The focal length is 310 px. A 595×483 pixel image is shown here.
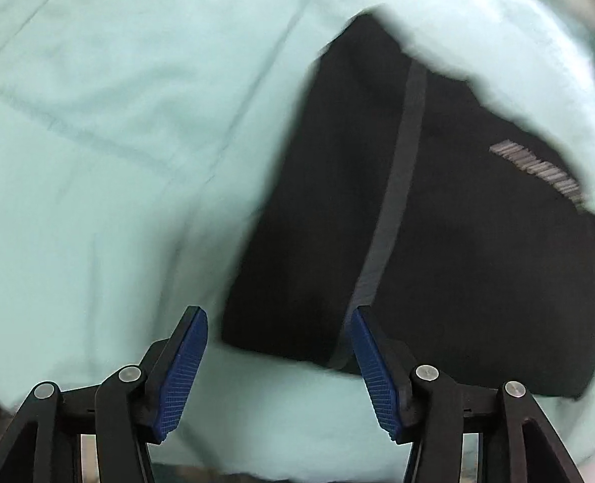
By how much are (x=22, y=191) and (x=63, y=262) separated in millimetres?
81

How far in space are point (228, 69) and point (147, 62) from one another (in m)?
0.081

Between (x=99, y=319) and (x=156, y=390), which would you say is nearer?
(x=156, y=390)

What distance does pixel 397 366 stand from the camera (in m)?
0.082

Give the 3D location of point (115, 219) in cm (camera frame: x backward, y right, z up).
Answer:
(-20.7, -13.7, 1.6)

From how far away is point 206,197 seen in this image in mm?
223

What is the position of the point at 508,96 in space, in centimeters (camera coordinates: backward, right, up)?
(-33.9, 30.8, 20.5)

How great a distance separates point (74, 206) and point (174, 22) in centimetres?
21.2

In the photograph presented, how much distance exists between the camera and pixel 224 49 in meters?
0.253

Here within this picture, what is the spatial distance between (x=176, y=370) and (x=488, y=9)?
2.422 ft

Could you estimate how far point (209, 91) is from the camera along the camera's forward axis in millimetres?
243

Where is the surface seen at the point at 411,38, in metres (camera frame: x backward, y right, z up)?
(-0.310, 0.146, 0.250)

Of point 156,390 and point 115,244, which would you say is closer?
point 156,390

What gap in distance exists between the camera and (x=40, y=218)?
0.619 feet

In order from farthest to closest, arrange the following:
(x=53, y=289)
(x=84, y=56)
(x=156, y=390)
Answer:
(x=84, y=56)
(x=53, y=289)
(x=156, y=390)

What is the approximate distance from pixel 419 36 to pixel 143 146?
1.157 feet

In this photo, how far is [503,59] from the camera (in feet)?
1.203

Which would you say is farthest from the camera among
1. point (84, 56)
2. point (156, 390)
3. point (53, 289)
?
point (84, 56)

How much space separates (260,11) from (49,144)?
0.254 meters

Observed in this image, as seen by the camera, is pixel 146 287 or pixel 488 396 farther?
pixel 146 287

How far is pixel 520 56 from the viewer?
0.395 m

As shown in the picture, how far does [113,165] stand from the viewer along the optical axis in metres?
0.214

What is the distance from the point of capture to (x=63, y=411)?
0.188 ft
